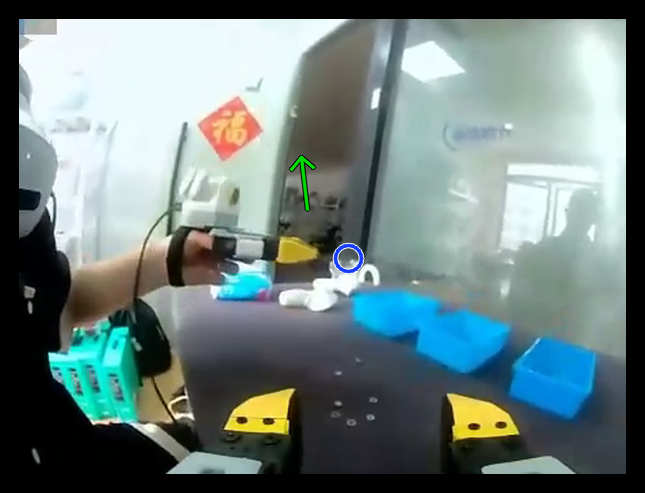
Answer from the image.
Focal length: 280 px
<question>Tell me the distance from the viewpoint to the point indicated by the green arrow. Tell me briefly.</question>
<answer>Estimated at 170.6 cm.</answer>
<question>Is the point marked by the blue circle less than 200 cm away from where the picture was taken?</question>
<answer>yes</answer>
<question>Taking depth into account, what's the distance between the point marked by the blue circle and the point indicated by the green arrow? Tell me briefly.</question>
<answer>approx 90.8 cm</answer>
